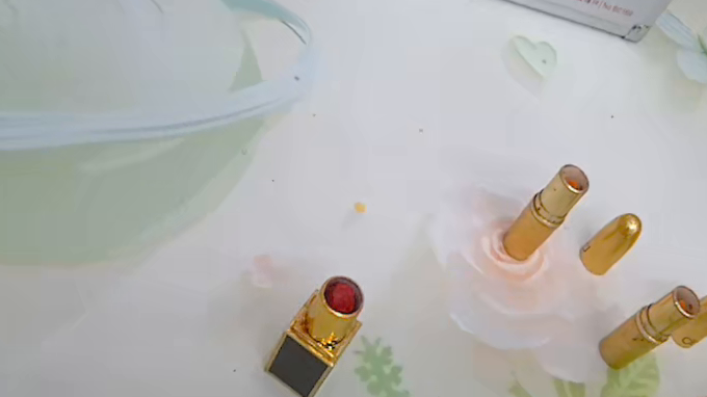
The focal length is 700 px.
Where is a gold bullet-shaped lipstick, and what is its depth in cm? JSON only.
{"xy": [552, 203], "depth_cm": 35.4}
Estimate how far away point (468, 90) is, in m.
0.44
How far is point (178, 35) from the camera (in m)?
0.36
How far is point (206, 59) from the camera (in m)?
0.36
